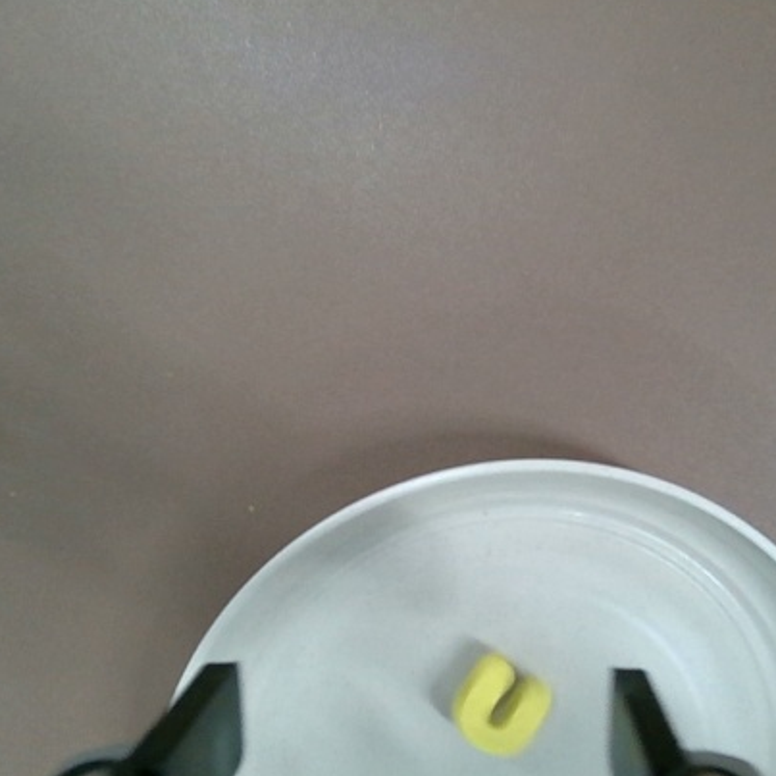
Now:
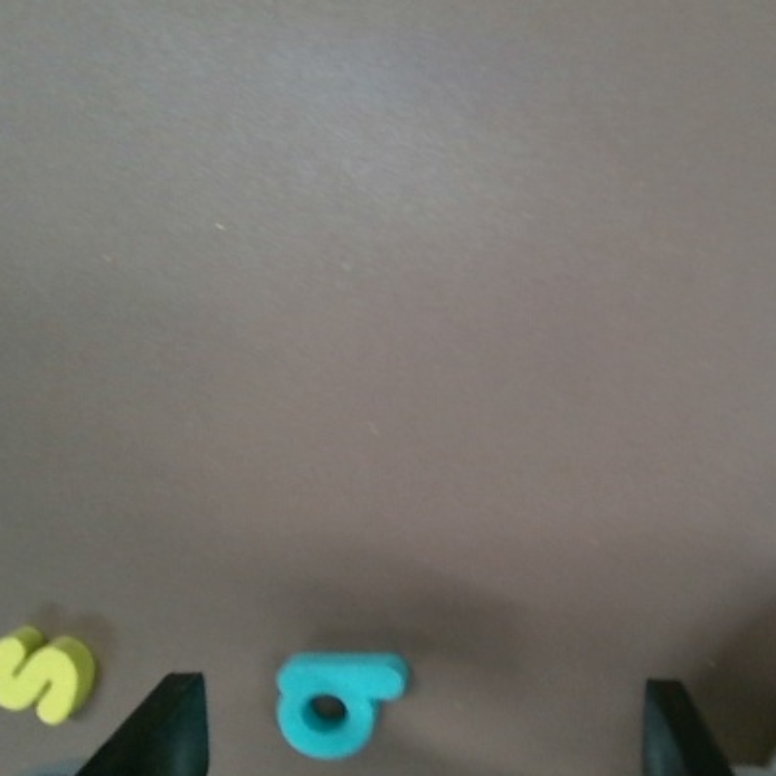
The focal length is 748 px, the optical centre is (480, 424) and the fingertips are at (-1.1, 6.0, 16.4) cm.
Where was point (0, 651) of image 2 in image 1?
out of view
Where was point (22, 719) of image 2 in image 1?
out of view
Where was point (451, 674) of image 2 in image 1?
[14, 463]
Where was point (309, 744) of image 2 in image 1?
out of view
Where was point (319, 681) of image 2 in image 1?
out of view
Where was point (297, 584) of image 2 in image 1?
out of view
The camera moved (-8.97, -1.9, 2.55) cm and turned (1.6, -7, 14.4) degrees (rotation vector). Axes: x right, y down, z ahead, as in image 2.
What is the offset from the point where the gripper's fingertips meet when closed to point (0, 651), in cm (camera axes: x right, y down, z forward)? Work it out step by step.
In image 1: out of view, so can't triangulate
Depth ≈ 19.0 cm
Right of the camera = (x − centre x) × depth ÷ focal length = (0 − 480) × 19.0 ÷ 748 = -12.2 cm
Down from the camera = (y − centre y) × depth ÷ focal length = (651 − 424) × 19.0 ÷ 748 = 5.8 cm
From the fingertips = (right, down, depth) − fingertips = (-12.2, 5.8, 19.0) − (-1.1, 6.0, 16.4) = (-11.1, -0.2, 2.6) cm
Between the fingers? no
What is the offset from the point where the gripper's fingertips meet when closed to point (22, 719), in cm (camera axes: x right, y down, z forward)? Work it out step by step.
In image 1: out of view, so can't triangulate
Depth ≈ 19.9 cm
Right of the camera ≈ -12.4 cm
Down from the camera ≈ 7.9 cm
From the fingertips = (right, down, depth) − fingertips = (-12.4, 7.9, 19.9) − (-1.1, 6.0, 16.4) = (-11.3, 1.9, 3.5) cm
Between the fingers? no
